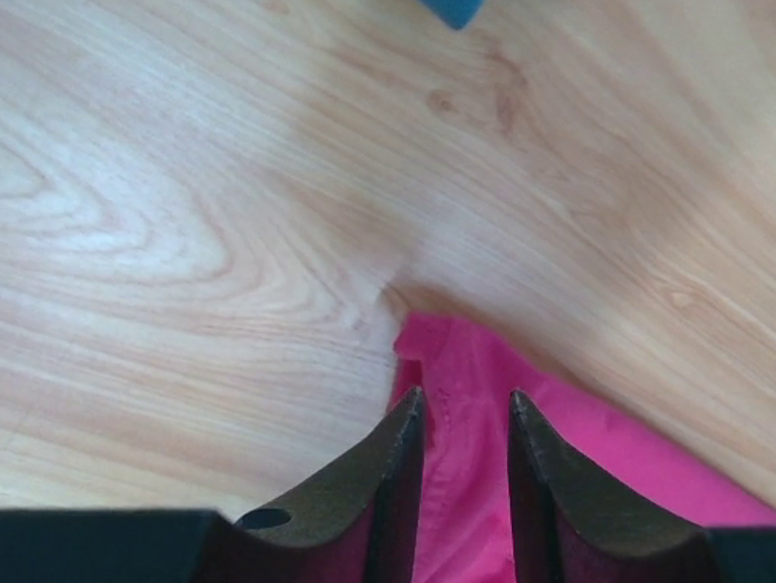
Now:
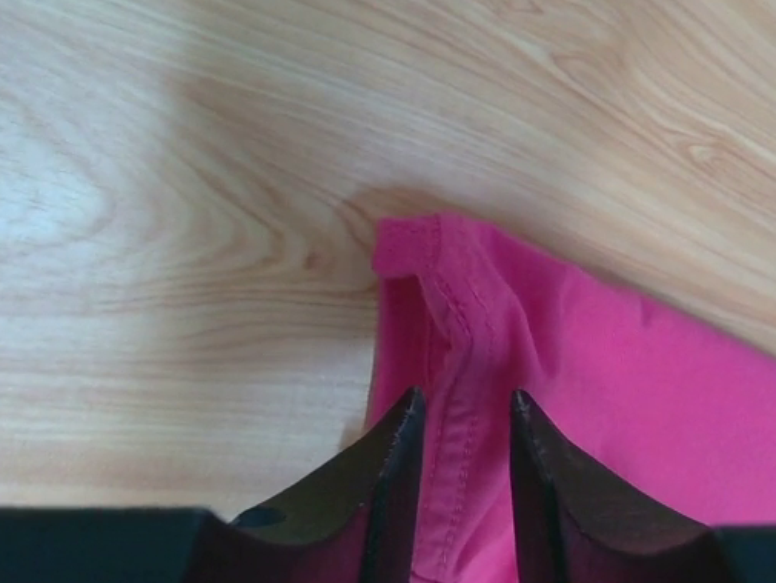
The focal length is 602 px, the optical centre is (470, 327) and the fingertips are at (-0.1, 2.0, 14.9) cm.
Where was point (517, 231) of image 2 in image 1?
[522, 334]
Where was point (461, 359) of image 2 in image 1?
[443, 439]
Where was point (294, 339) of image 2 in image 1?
[334, 379]
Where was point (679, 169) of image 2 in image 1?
[661, 309]
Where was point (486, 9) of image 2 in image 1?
[525, 173]
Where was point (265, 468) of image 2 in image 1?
[287, 471]
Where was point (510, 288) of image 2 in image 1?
[490, 388]
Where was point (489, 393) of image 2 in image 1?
[465, 466]
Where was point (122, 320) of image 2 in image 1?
[216, 341]
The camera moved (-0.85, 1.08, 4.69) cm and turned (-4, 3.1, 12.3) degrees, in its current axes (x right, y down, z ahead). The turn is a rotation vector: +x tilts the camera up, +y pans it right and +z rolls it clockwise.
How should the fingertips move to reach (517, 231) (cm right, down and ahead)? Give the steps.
In image 1: (522, 334)
Lens distortion: small
Without the rotation = (522, 334) rotated by (4, -3.1, -12.3) degrees = (485, 285)
Shift in y = 285 - 231 = 54 px
Pixels from centre = 285 - 327 = -42 px
Depth = (focal length × move down - pixels from centre × move ahead) / shift = (602 × 1.08 - (-42) × 4.69) / 54 = (650.16 - (-196.98)) / 54 = 847.14 / 54 = 15.7 cm
Right of the camera = (x - centre x) × depth / focal length = (517 - 470) × 15.7 / 602 = 1.2 cm
Down from the camera = (y - centre y) × depth / focal length = (231 - 327) × 15.7 / 602 = -2.5 cm
Offset = (right, down, depth) - fingertips = (1.2, -2.5, 15.7) - (-0.1, 2.0, 14.9) = (1.3, -4.5, 0.8) cm
Between the fingers? no
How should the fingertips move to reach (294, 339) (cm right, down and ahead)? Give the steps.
In image 1: (334, 379)
Lens distortion: small
Without the rotation = (334, 379) rotated by (4, -3.1, -12.3) degrees = (310, 369)
Shift in y = 369 - 339 = 30 px
Pixels from centre = 369 - 327 = 42 px
Depth = (focal length × move down - pixels from centre × move ahead) / shift = (602 × 1.08 - 42 × 4.69) / 30 = (650.16 - 196.98) / 30 = 453.18 / 30 = 15.1 cm
Right of the camera = (x - centre x) × depth / focal length = (294 - 470) × 15.1 / 602 = -4.4 cm
Down from the camera = (y - centre y) × depth / focal length = (339 - 327) × 15.1 / 602 = 0.3 cm
Offset = (right, down, depth) - fingertips = (-4.4, 0.3, 15.1) - (-0.1, 2.0, 14.9) = (-4.3, -1.7, 0.2) cm
Between the fingers? maybe
